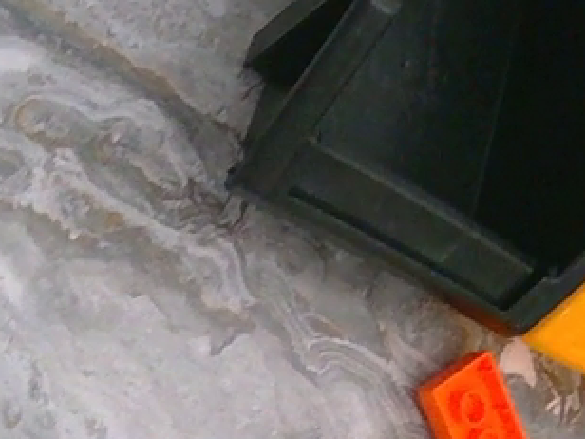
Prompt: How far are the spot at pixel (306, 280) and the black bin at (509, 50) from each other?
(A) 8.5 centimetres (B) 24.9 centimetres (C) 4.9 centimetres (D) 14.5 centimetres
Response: (D) 14.5 centimetres

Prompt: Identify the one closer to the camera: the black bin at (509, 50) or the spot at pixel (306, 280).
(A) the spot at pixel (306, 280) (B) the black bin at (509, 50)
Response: (A) the spot at pixel (306, 280)

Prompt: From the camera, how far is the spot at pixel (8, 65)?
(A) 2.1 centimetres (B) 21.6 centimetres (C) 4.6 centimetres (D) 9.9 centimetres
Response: (B) 21.6 centimetres

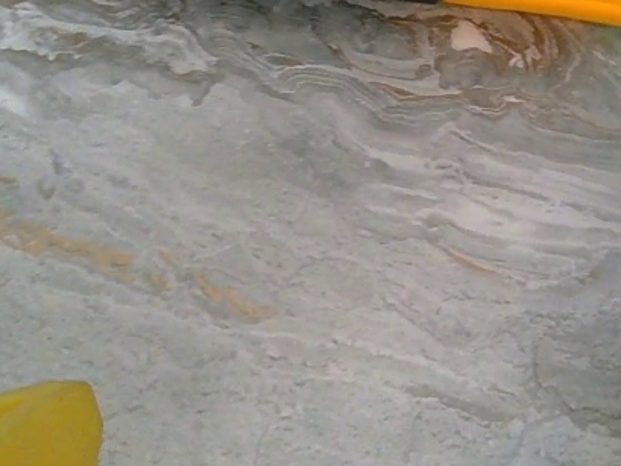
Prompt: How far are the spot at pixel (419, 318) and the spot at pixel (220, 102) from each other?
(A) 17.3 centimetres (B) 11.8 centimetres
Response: (B) 11.8 centimetres

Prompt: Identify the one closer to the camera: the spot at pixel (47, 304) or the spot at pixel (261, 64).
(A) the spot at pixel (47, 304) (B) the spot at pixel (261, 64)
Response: (A) the spot at pixel (47, 304)

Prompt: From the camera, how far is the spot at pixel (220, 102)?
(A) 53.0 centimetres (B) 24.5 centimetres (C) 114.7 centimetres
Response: (B) 24.5 centimetres

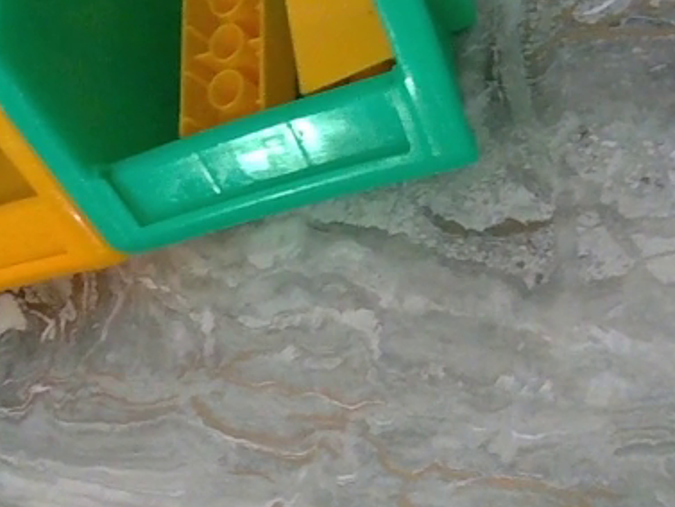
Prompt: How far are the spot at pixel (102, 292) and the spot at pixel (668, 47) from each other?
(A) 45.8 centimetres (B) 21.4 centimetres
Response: (B) 21.4 centimetres

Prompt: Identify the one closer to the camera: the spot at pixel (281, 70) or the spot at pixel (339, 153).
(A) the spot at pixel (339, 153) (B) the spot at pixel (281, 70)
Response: (A) the spot at pixel (339, 153)

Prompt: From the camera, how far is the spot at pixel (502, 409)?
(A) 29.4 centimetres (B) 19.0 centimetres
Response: (B) 19.0 centimetres

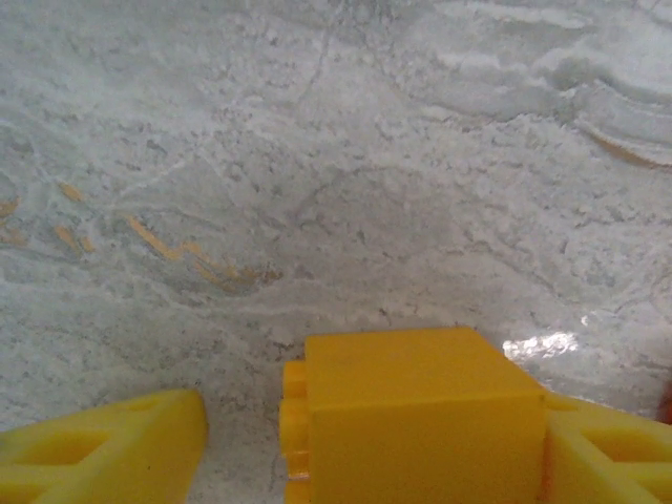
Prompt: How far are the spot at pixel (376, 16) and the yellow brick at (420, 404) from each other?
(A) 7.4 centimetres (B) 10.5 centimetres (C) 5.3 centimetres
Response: (A) 7.4 centimetres

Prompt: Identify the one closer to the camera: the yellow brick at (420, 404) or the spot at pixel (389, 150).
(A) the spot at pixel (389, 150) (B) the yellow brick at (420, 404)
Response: (B) the yellow brick at (420, 404)

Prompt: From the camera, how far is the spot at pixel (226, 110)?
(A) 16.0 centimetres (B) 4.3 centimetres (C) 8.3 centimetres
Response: (C) 8.3 centimetres

